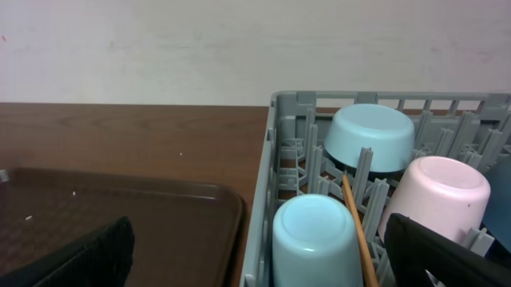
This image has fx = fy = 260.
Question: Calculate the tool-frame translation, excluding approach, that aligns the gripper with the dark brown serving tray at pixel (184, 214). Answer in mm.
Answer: 88 millimetres left, then 146 millimetres down

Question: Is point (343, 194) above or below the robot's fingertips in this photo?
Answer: above

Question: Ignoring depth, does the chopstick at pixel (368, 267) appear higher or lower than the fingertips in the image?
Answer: lower

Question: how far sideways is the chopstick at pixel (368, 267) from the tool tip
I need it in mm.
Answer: 103 millimetres right

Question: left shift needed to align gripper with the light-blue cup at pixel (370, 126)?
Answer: no

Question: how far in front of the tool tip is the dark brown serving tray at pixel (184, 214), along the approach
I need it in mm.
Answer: approx. 184 millimetres

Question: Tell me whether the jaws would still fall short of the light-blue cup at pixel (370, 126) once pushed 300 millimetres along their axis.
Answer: no

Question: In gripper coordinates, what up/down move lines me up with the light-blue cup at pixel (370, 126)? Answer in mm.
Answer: 41 millimetres down

